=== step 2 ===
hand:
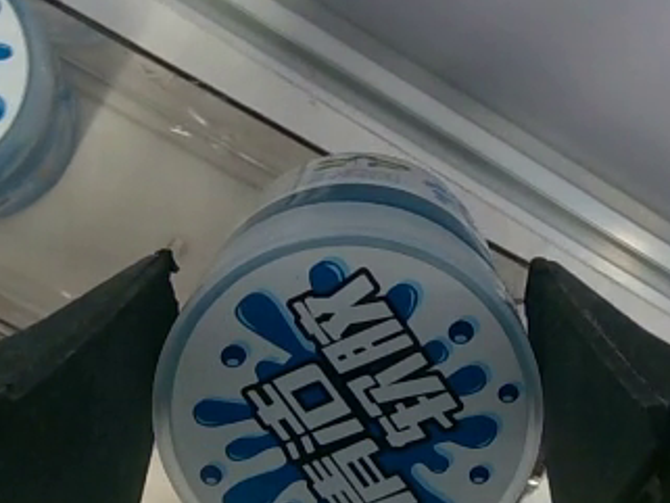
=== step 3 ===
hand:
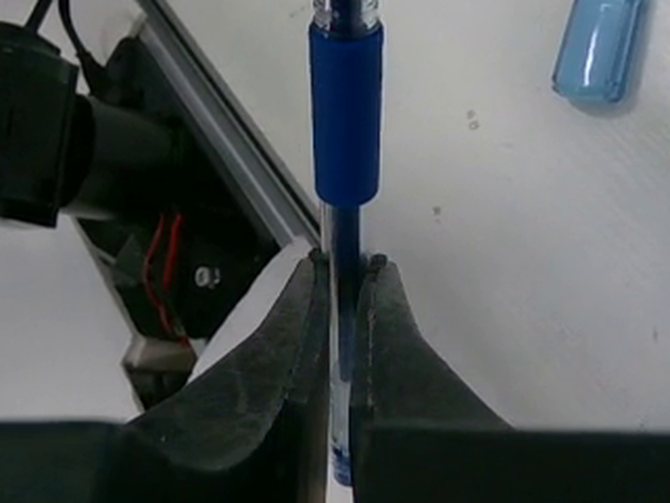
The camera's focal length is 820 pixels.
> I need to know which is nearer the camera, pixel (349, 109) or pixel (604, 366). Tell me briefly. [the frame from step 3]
Closer: pixel (349, 109)
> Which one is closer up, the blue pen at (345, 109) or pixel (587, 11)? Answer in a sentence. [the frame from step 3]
The blue pen at (345, 109) is in front.
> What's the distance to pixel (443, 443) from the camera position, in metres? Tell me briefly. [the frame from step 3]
About 0.034 meters.
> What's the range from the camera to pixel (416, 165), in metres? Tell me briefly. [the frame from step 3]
Looks like 0.350 meters.
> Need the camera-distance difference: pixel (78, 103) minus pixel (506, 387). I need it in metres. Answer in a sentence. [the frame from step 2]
Depth difference is 0.134 meters.
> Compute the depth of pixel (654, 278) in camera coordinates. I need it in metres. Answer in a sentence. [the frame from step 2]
It's 0.304 meters away.
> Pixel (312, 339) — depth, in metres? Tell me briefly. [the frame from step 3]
Roughly 0.106 meters from the viewpoint.
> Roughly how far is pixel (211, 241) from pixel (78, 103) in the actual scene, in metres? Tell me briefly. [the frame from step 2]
0.062 meters
